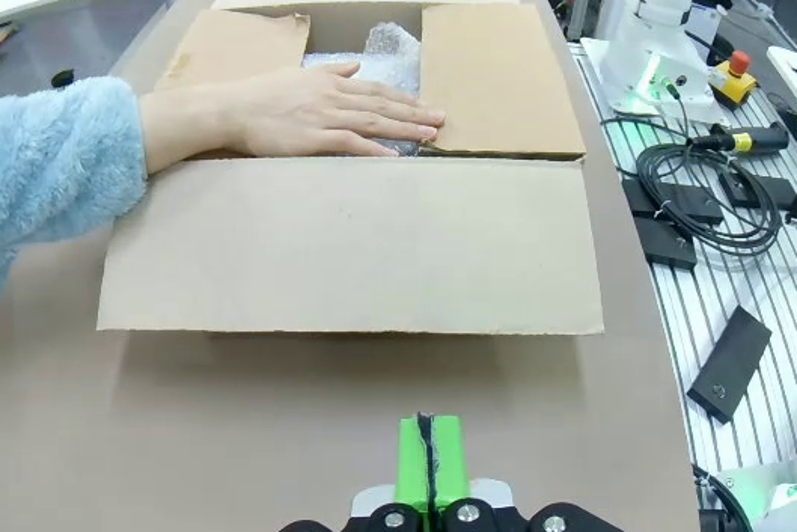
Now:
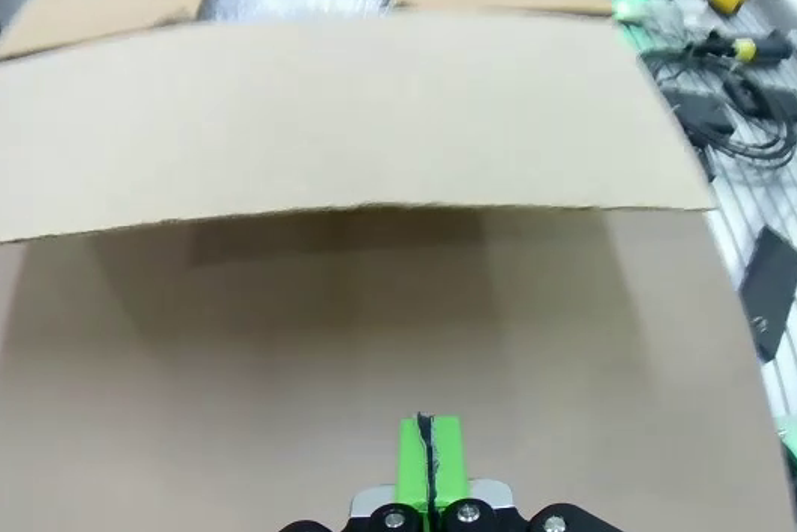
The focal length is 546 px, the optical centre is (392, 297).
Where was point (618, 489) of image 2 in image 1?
[559, 501]
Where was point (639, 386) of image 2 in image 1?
[583, 431]
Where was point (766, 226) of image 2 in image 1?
[738, 307]
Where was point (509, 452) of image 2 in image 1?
[483, 469]
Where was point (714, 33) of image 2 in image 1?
[716, 127]
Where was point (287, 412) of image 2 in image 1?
[333, 431]
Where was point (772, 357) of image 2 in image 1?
[729, 420]
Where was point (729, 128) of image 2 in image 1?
[718, 219]
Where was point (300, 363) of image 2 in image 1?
[345, 399]
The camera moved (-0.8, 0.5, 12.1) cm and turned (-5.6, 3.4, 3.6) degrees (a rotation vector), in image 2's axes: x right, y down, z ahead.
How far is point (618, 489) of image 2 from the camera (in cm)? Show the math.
Match in image 1: (559, 501)
Lens distortion: too large to triangulate
Depth by eye ≈ 23.1 cm
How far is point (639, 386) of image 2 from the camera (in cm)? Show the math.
Match in image 1: (583, 431)
Lens distortion: too large to triangulate
Depth by eye ≈ 25.6 cm
